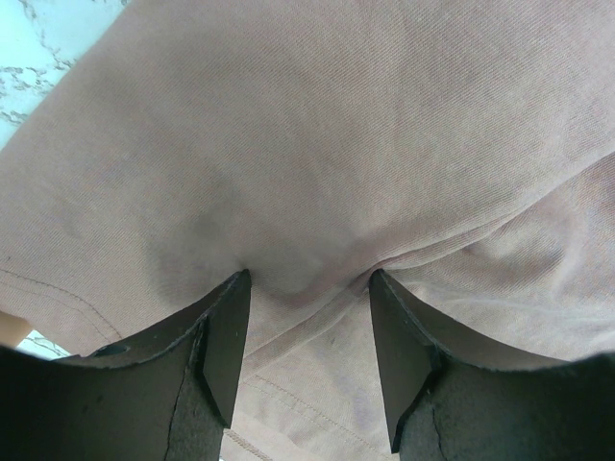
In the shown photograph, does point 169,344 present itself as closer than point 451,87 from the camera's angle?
Yes

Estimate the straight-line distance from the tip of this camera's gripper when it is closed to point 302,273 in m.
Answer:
0.004

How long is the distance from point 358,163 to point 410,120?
0.021 m

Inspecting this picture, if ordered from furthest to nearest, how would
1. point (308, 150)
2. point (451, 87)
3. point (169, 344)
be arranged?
point (308, 150) > point (451, 87) > point (169, 344)

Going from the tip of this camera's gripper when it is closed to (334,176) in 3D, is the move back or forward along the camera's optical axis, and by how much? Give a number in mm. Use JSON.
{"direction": "back", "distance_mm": 21}

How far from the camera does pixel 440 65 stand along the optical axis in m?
0.102

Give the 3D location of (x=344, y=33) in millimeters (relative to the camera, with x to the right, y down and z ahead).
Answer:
(9, -55, 104)

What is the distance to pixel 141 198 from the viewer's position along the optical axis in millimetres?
139

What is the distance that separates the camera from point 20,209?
0.472ft

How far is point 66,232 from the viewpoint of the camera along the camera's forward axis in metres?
0.147

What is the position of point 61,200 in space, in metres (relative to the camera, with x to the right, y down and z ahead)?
(-0.095, -0.012, 0.141)

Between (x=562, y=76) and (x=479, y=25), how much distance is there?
2.7 cm

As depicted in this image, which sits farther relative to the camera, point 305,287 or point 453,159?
point 305,287

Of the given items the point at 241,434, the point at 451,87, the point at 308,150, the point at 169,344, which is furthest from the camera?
the point at 241,434

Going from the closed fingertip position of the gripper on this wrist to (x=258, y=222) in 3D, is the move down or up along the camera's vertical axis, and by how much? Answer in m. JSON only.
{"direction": "up", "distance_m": 0.022}

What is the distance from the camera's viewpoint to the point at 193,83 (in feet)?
0.389

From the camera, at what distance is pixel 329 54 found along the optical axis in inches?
4.25

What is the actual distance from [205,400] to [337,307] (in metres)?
0.076

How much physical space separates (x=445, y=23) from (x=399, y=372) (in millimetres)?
91

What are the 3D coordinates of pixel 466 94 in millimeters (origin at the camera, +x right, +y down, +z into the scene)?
(43, -38, 105)

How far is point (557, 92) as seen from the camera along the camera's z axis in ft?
0.334

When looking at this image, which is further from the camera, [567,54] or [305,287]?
[305,287]

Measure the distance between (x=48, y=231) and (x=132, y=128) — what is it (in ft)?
0.195

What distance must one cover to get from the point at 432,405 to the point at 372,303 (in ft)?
0.231

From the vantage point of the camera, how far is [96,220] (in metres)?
0.144

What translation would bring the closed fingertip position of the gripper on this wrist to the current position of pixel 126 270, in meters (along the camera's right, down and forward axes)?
(-0.075, -0.003, 0.005)

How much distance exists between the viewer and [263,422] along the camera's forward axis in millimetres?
196
